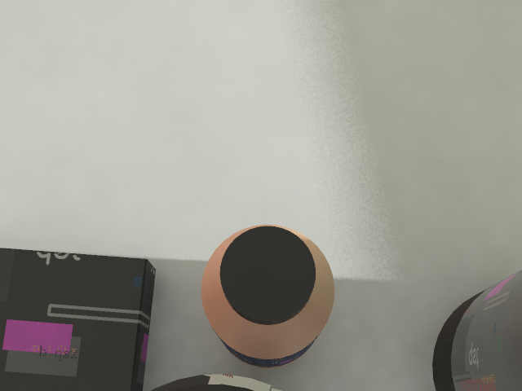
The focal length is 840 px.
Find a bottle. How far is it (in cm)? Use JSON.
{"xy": [267, 294], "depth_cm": 25.9}
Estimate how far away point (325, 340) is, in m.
0.380
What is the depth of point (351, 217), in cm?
39.4
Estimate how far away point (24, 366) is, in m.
0.348
